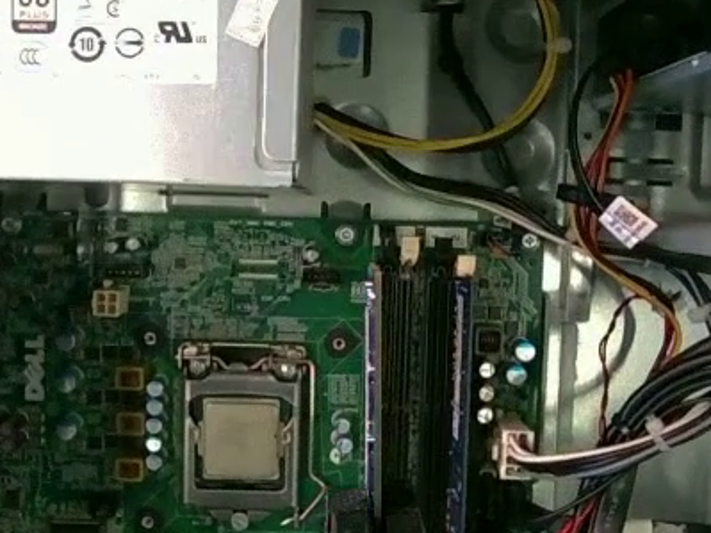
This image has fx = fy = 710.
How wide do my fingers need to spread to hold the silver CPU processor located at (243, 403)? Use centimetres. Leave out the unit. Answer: 4.5
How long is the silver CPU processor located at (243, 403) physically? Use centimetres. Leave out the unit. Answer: 6.6
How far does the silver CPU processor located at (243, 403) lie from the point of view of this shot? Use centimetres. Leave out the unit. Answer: 27.6
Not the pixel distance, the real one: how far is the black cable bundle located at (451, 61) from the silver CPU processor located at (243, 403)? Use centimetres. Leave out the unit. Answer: 15.9
